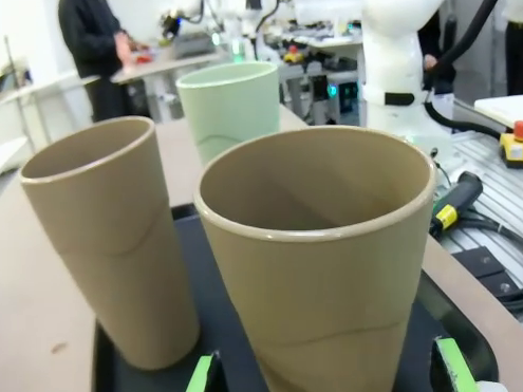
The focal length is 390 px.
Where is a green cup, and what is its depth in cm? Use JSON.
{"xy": [229, 99], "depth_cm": 27.8}
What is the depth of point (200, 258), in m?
0.356
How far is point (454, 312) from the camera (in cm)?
25.6
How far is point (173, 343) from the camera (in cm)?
24.4
